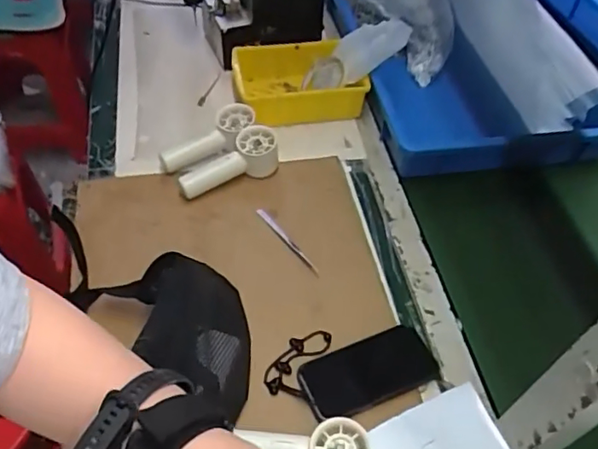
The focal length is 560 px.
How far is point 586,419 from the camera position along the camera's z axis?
1.380ft

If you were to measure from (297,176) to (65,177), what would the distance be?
1.101m

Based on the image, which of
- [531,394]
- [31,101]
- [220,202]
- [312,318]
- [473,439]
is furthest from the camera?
[31,101]

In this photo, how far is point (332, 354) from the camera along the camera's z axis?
63.0cm

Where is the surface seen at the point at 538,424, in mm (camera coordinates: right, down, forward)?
(196, 164, 454)

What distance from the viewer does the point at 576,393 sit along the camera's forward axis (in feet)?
1.335

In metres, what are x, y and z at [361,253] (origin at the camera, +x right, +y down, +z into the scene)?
(0.081, 0.038, 0.723)

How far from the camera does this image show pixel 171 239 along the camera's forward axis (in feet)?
2.409

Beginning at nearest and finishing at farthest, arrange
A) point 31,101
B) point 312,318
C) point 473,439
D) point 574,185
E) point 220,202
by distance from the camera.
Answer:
point 473,439
point 312,318
point 220,202
point 574,185
point 31,101

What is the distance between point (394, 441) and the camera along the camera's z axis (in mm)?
558

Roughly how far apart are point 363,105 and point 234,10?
251 mm

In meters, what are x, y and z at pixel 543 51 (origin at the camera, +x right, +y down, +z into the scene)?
(0.395, -0.278, 0.915)

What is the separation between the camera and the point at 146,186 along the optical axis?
0.779 metres

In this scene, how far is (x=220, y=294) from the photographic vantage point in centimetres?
62.2

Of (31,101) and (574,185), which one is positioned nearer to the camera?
(574,185)

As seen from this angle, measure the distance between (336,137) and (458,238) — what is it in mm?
350

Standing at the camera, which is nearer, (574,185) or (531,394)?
(531,394)

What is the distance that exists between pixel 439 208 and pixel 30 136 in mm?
1270

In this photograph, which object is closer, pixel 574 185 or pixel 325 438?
pixel 325 438

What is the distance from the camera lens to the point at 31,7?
147.2 centimetres

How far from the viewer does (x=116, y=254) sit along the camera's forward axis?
0.759 metres

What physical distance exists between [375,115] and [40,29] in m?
1.011

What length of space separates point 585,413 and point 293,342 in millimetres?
314
